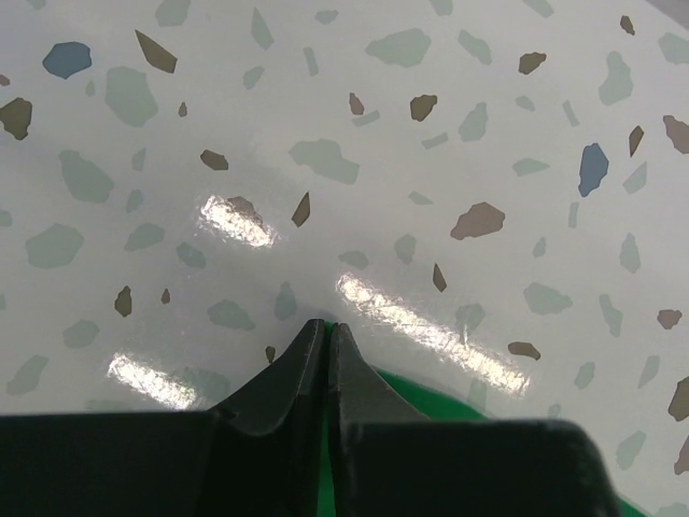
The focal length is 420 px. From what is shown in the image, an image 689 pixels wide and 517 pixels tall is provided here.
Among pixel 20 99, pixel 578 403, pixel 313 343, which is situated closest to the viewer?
pixel 313 343

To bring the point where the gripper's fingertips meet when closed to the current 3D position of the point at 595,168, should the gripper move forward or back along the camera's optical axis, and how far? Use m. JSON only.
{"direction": "forward", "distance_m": 0.019}

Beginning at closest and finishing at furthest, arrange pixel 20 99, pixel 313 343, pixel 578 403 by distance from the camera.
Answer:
1. pixel 313 343
2. pixel 20 99
3. pixel 578 403

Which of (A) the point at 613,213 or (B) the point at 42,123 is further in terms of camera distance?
(A) the point at 613,213

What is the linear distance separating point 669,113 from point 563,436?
0.639 ft

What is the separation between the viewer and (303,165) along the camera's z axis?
0.505 feet

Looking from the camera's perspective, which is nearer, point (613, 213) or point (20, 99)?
point (20, 99)

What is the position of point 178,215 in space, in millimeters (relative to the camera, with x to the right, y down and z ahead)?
(-62, -16, 149)

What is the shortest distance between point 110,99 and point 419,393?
155 mm

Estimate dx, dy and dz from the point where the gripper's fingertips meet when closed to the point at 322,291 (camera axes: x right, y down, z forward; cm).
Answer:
(-0.3, -1.4, 0.7)

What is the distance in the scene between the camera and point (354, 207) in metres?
0.156

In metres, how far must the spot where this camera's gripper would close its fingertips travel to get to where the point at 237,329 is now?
0.033

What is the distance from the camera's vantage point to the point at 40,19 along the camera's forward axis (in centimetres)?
14.3

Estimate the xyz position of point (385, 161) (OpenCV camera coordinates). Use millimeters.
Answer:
(13, -38, 158)

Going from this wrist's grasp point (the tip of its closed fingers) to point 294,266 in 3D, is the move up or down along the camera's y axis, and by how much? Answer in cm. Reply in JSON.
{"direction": "up", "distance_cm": 2.3}

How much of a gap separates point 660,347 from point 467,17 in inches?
6.07

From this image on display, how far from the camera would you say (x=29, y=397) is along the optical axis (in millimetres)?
143

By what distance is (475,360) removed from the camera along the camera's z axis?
6.36 inches

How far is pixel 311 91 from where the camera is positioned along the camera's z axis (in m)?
0.154

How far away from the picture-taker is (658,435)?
6.73 inches

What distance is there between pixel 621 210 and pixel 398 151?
3.74 inches

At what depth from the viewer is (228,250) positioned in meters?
0.151

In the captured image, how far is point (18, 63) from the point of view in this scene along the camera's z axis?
14.3cm

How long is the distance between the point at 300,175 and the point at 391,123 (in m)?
0.039

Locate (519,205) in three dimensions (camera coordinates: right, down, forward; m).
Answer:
(0.066, -0.022, 0.164)

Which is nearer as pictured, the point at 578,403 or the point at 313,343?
the point at 313,343

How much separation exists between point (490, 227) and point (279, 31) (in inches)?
4.24
